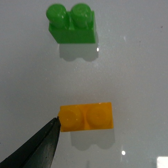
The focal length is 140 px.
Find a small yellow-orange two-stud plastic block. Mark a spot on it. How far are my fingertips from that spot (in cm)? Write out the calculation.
Where the fingertips would meet: pixel (111, 115), depth ≈ 10.2 cm
Small yellow-orange two-stud plastic block: pixel (86, 117), depth ≈ 15.5 cm
Ahead = object depth − fingertip depth = 15.5 − 10.2 = 5.3 cm
Right of the fingertips ≈ -2.3 cm
Down from the fingertips ≈ 1.4 cm
Straight-line distance = √(ahead² + right² + down²) = √(5.3² + (-2.3)² + 1.4²) = 5.9 cm
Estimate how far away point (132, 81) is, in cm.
22.5
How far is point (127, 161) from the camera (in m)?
0.202
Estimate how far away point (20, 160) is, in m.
0.066
